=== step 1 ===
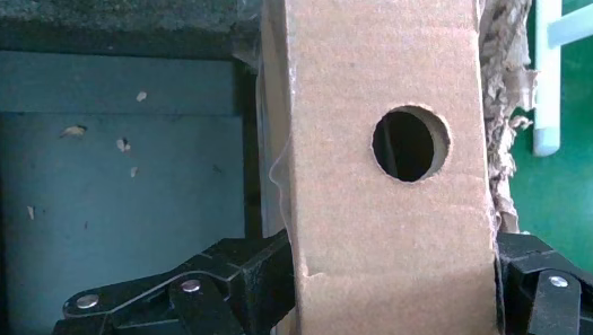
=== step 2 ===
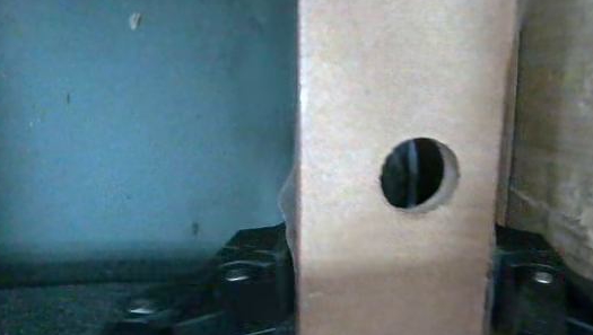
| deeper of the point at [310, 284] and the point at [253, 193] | point at [253, 193] |
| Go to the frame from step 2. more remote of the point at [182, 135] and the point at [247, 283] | point at [182, 135] |
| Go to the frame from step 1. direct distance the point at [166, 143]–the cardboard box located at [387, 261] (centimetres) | 28.3 |
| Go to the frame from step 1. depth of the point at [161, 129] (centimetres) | 37.2 |
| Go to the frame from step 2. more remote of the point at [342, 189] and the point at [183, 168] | point at [183, 168] |
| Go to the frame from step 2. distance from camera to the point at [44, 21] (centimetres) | 24.8 |
